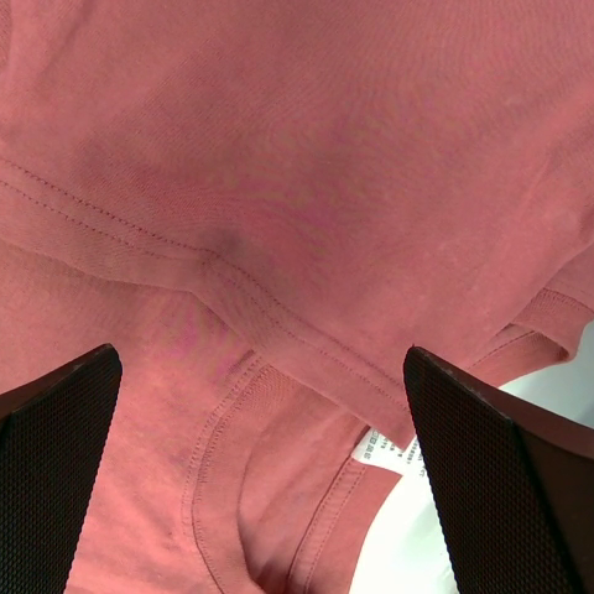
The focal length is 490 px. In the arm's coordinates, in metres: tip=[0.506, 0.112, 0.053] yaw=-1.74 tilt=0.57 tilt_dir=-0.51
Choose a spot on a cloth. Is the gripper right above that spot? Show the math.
Cloth: pixel (264, 197)
Spot straight below the gripper: (244, 321)
Offset right in the image ≈ 0.007 m
Offset up in the image ≈ 0.044 m
Image right, in the arm's axes = (cos(yaw), sin(yaw)) = (cos(-1.74), sin(-1.74)) = (-0.168, -0.986)
Image up, in the arm's axes = (-sin(yaw), cos(yaw)) = (0.986, -0.168)
Move = offset right · image right + offset up · image up = 0.007 · (-0.168, -0.986) + 0.044 · (0.986, -0.168) = (0.042, -0.014) m
Target = tip + move = (0.506, 0.112) + (0.042, -0.014) = (0.548, 0.098) m
Length of the move = √(0.042² + (-0.014)²) = 0.044 m
Lined up (within 0.02 m)? 0.044 ≥ 0.02, so no
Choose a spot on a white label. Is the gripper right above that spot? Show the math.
White label: pixel (374, 451)
Spot straight below the gripper: (244, 321)
Offset right in the image ≈ 0.056 m
Offset up in the image ≈ -0.067 m
Image right, in the arm's axes = (cos(yaw), sin(yaw)) = (cos(-1.74), sin(-1.74)) = (-0.168, -0.986)
Image up, in the arm's axes = (-sin(yaw), cos(yaw)) = (0.986, -0.168)
Move = offset right · image right + offset up · image up = 0.056 · (-0.168, -0.986) + (-0.067) · (0.986, -0.168) = (-0.075, -0.044) m
Target = tip + move = (0.506, 0.112) + (-0.075, -0.044) = (0.431, 0.068) m
Length of the move = √((-0.075)² + (-0.044)²) = 0.087 m
Lined up (within 0.02 m)? 0.087 ≥ 0.02, so no
